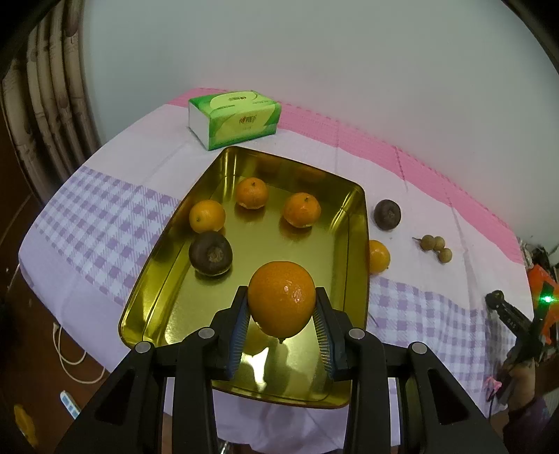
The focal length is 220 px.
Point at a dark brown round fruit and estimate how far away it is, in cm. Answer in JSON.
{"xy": [210, 253], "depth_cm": 18.0}
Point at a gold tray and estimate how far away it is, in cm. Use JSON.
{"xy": [171, 301], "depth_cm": 17.2}
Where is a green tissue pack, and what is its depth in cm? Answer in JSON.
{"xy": [226, 118], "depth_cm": 27.1}
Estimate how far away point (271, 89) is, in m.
0.445
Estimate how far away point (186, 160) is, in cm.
27.9
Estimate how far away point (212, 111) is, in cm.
26.1
